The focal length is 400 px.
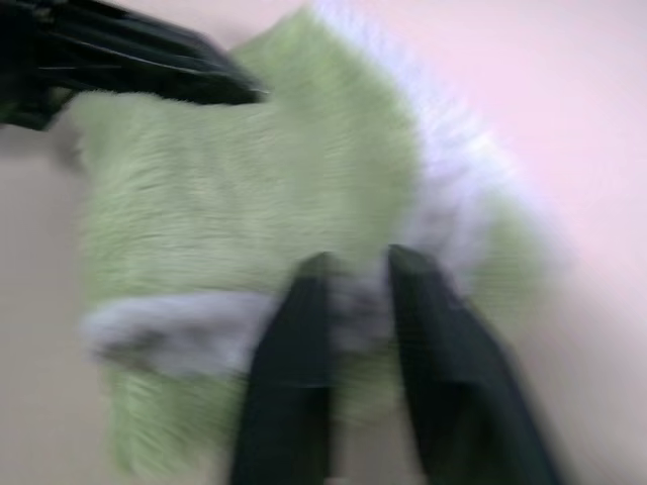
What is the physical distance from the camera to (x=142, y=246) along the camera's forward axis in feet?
0.316

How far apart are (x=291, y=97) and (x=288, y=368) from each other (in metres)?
0.110

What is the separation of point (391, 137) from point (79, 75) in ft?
0.341

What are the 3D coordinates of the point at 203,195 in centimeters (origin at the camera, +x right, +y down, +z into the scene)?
(-3.2, -1.3, 11.3)

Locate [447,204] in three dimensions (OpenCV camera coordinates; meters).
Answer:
(0.037, -0.011, 0.114)

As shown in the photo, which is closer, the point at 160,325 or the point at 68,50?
the point at 160,325

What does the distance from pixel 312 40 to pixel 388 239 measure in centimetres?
9.4

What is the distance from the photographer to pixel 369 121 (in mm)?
133

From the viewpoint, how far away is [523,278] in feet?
0.351

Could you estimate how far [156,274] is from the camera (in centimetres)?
9.2

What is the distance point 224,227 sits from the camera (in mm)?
107

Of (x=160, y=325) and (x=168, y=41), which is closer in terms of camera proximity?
(x=160, y=325)

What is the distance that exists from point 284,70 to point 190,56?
1.40 inches

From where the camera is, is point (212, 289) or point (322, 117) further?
point (322, 117)

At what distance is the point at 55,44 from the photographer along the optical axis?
0.404 feet

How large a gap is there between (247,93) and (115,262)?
0.253 ft

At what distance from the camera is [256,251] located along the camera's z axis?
10.4cm

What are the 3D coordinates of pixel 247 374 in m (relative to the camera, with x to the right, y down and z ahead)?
(-0.012, 0.022, 0.065)

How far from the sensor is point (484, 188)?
11.7 centimetres

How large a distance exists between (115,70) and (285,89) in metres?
0.058

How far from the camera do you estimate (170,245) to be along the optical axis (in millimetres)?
98
